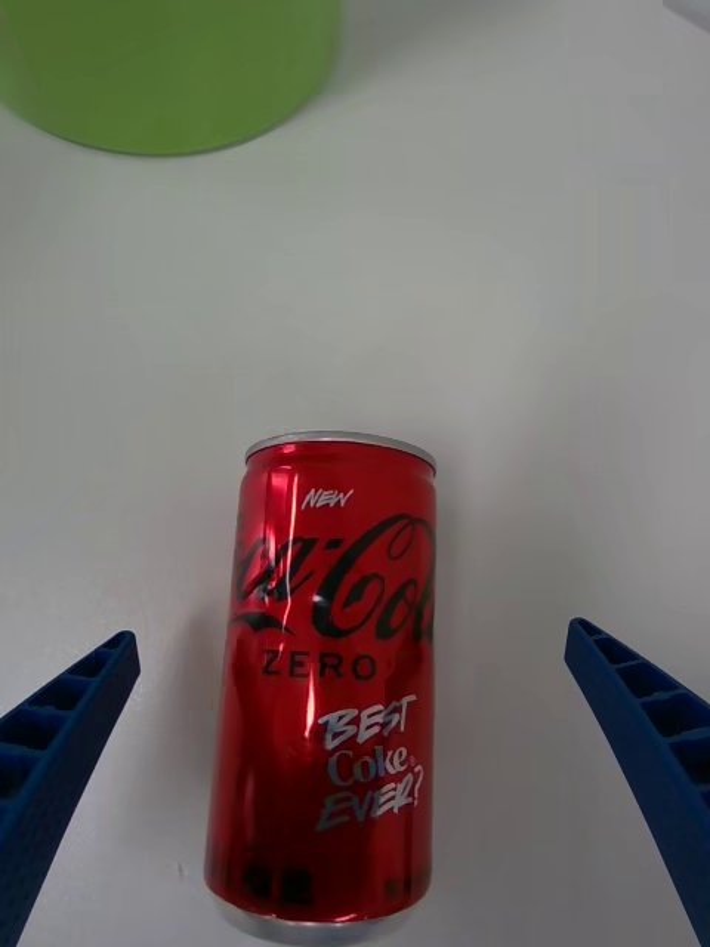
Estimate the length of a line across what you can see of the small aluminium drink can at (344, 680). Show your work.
Physical size: about 4.8 cm
Opposite edges: (223, 679), (432, 682)
Size in the image = sqrt((432 - 223)^2 + (682 - 679)^2) = 209 px
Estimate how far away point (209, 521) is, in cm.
17.6
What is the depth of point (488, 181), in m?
0.221
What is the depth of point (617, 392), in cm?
20.2
